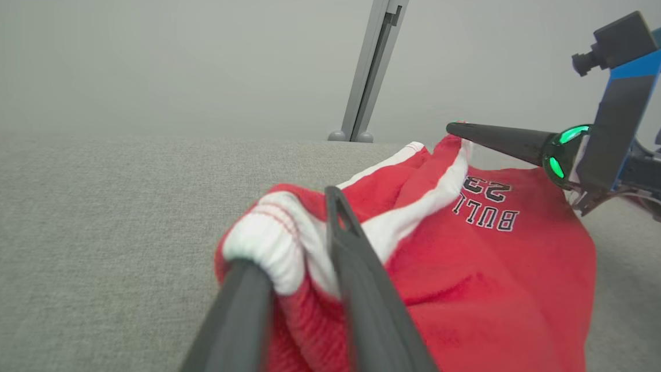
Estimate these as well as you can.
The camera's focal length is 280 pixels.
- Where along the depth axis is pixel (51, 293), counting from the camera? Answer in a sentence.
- Measured from the camera, pixel (51, 293) is 0.138 metres away.
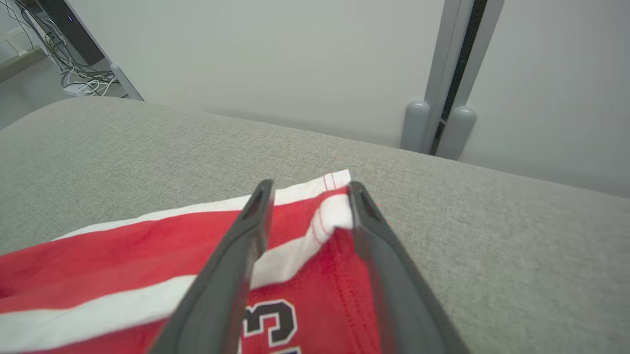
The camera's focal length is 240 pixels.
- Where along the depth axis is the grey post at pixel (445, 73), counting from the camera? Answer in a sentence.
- Measured from the camera, the grey post at pixel (445, 73) is 0.361 metres away.
